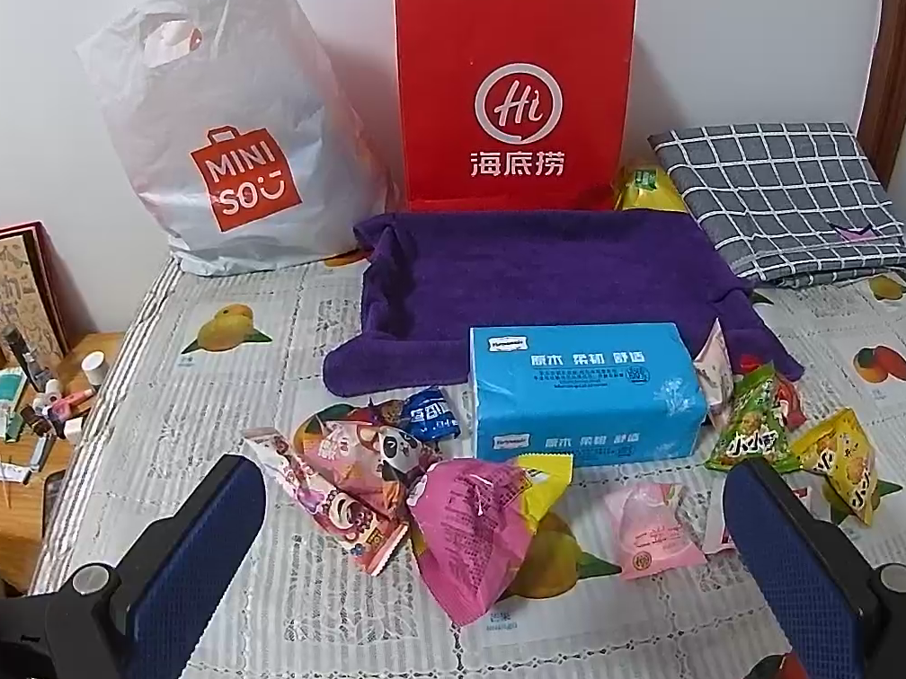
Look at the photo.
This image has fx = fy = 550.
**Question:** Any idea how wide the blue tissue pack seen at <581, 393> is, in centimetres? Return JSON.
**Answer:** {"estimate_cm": 10.0}

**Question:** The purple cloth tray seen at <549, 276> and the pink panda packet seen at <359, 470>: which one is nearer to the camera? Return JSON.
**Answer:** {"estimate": "pink panda packet"}

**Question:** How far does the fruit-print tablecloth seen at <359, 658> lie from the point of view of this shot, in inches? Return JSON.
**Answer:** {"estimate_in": 10.0}

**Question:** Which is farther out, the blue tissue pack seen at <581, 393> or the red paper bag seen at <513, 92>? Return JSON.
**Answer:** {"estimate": "red paper bag"}

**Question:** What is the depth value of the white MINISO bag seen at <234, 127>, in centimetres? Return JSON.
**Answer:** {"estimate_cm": 43.8}

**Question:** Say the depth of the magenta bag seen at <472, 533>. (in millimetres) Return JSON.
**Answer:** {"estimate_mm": 266}

